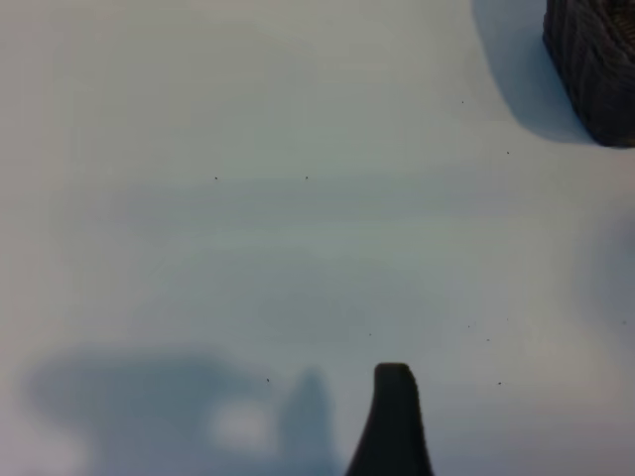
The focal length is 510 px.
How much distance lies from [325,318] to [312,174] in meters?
0.095

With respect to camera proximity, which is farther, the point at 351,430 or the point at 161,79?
the point at 161,79

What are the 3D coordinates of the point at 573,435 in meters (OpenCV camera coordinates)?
(0.122, 0.103, 0.253)

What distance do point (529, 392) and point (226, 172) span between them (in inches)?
8.32

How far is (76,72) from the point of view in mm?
358

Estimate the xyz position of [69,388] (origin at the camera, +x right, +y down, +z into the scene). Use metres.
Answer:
(-0.126, 0.081, 0.257)

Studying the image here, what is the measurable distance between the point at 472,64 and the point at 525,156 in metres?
0.085

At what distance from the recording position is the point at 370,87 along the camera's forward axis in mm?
359

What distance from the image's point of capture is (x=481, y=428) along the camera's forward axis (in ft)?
0.829

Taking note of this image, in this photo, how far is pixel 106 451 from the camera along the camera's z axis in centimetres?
24.4

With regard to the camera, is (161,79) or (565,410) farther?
(161,79)

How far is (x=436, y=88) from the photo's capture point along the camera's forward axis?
36.1cm

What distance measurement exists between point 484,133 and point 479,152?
0.017 metres

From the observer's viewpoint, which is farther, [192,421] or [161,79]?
[161,79]

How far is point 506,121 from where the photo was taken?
0.348 meters

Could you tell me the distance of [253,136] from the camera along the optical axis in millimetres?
335

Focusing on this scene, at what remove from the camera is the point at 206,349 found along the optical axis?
26.8 centimetres
